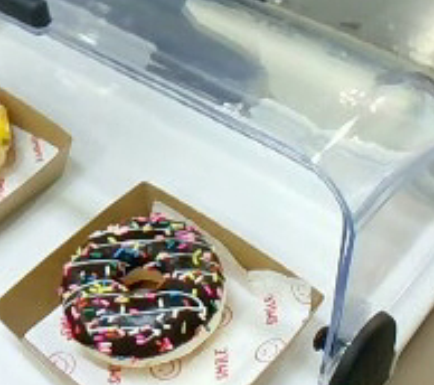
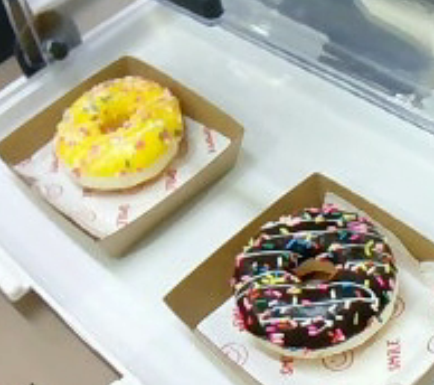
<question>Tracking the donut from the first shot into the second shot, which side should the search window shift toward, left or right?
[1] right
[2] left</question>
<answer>1</answer>
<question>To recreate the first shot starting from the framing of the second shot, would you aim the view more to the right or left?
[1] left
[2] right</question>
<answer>2</answer>
